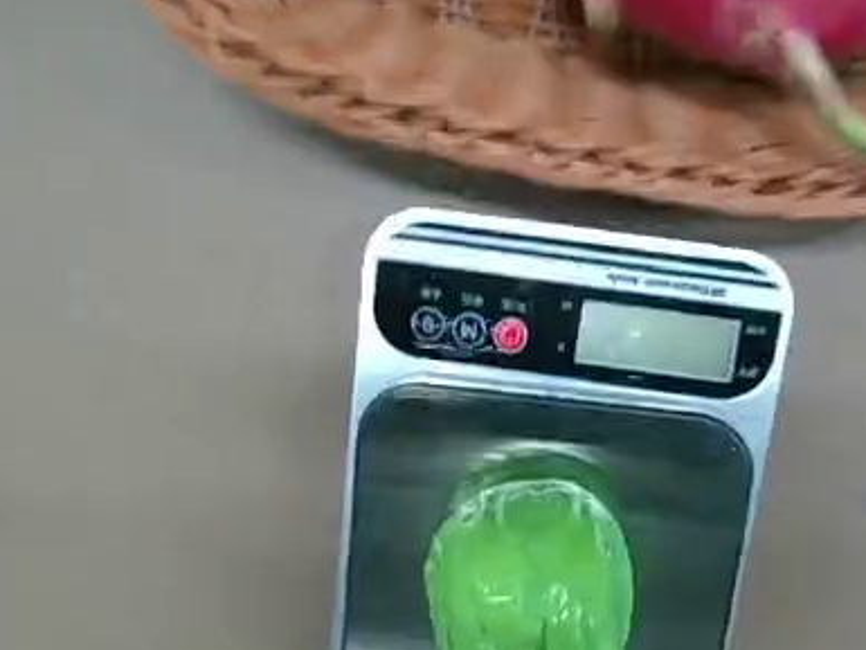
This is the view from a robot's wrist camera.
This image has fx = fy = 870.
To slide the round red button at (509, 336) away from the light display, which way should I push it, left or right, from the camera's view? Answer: left
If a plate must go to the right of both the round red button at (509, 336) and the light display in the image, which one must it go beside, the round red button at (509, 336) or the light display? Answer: the light display
